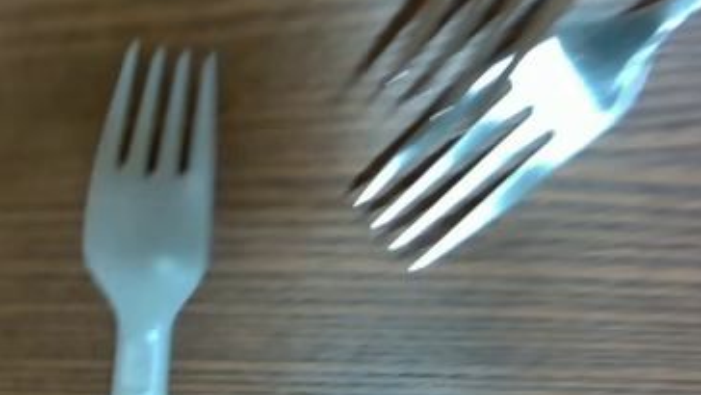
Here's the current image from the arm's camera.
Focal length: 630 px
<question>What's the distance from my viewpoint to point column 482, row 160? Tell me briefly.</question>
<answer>Seen from the camera, point column 482, row 160 lies at a depth of 13 centimetres.</answer>
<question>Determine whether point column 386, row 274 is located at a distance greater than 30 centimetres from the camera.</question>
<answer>No.</answer>
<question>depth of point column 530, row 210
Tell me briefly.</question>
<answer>The camera sees point column 530, row 210 at a depth of 14 centimetres.</answer>
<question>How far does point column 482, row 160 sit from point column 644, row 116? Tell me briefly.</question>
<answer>The distance separating point column 644, row 116 and point column 482, row 160 is roughly 3 centimetres.</answer>
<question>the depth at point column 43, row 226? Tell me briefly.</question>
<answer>The depth of point column 43, row 226 is 13 centimetres.</answer>
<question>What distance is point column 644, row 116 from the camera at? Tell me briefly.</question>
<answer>Point column 644, row 116 sits 13 centimetres from the camera.</answer>
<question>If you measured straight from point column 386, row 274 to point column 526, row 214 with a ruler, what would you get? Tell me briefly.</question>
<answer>The real-world distance between point column 386, row 274 and point column 526, row 214 is approximately 3 centimetres.</answer>
